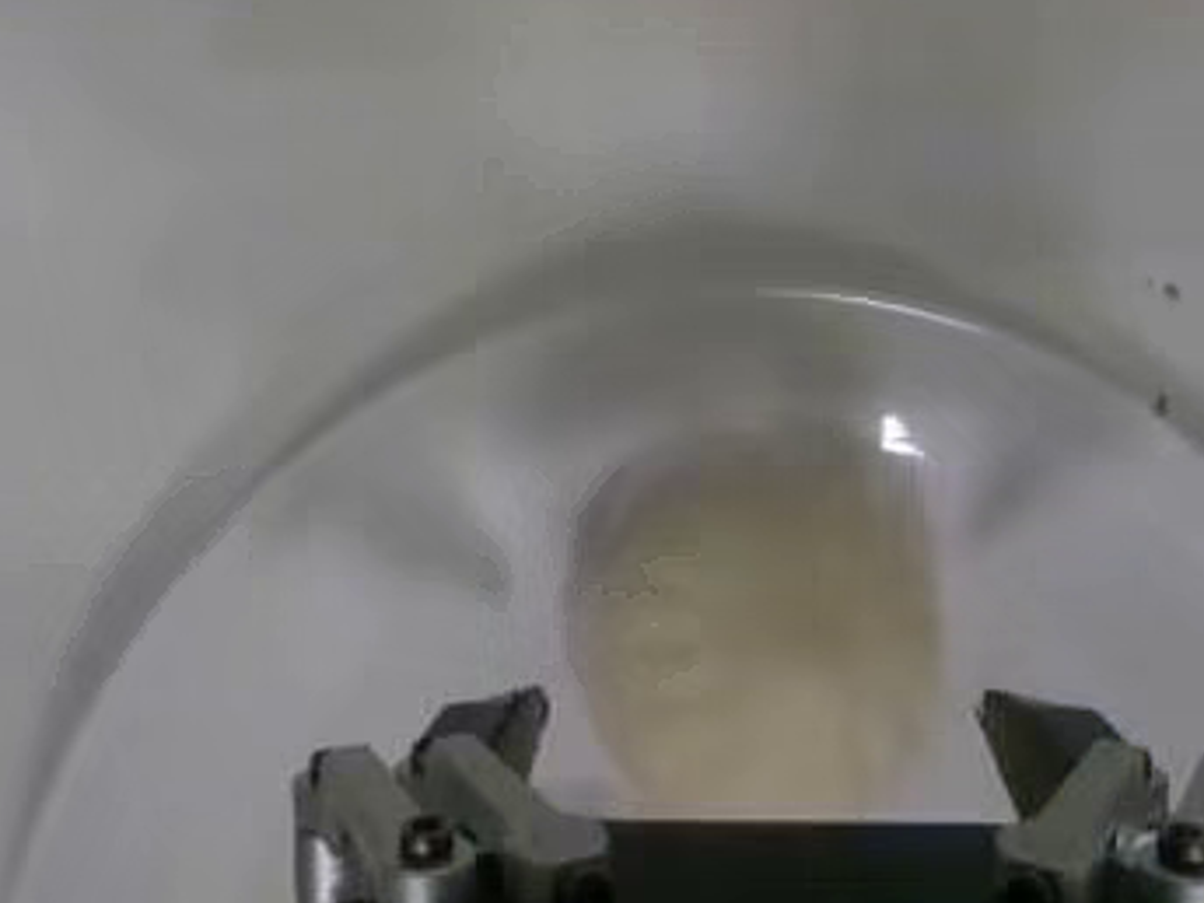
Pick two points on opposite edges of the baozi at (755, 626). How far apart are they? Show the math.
Physical size ≈ 8.7 cm
Endpoints: (572, 647), (934, 607)
Size in the image = √((934 - 572)² + (647 - 607)²) = 364 px
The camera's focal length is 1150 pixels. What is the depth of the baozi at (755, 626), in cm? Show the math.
Depth = focal length × physical size / size in the image = 1150 × 8.7 / 364 = 27.5 cm
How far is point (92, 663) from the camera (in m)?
0.249
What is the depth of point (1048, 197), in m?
0.291
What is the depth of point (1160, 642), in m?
0.283
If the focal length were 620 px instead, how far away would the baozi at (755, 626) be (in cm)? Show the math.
Depth = focal length × physical size / size in the image = 620 × 8.7 / 364 = 14.8 cm
